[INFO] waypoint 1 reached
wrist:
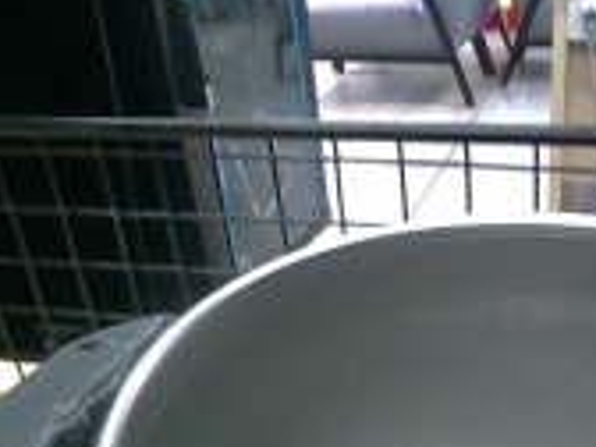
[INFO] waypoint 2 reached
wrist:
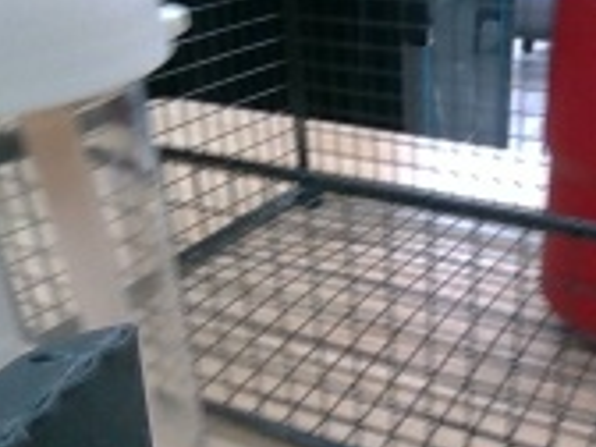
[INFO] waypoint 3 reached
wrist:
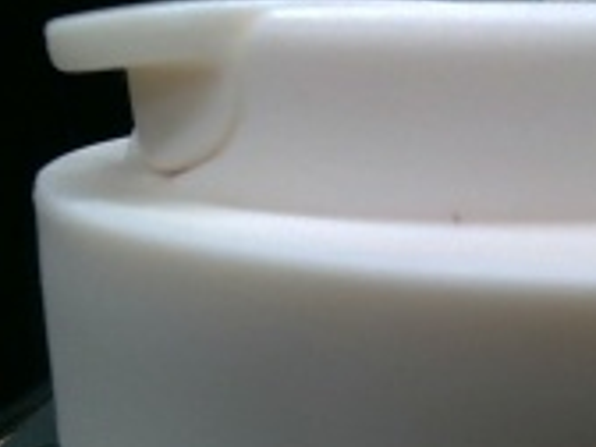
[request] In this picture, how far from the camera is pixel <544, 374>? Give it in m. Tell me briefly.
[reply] Its depth is about 0.04 m.
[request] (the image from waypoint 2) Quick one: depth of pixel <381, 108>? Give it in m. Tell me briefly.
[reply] Close to 1.48 m.
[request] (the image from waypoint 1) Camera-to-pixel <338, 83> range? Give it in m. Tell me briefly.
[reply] Looks like 3.54 m.
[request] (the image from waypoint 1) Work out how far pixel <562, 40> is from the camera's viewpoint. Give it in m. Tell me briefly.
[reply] I'd say 1.29 m.
